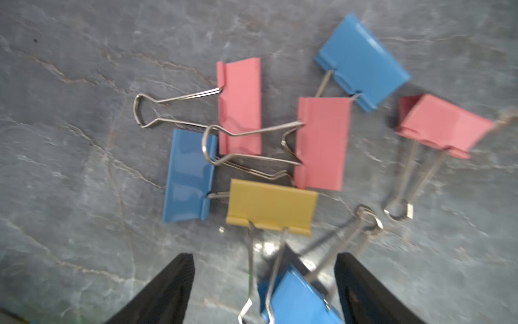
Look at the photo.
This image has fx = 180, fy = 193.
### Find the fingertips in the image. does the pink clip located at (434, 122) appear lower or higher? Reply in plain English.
The pink clip located at (434, 122) is higher in the image.

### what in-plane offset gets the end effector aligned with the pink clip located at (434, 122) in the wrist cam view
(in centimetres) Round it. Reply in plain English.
Just 11 centimeters right and 6 centimeters up.

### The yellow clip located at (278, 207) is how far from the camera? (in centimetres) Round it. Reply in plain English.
Approximately 11 centimeters.

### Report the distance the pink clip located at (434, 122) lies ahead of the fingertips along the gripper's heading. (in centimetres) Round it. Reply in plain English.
The pink clip located at (434, 122): 5 centimeters.

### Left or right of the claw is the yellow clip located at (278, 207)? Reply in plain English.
For the yellow clip located at (278, 207), it's right.

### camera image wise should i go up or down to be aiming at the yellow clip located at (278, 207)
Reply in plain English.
Up, toward the yellow clip located at (278, 207).

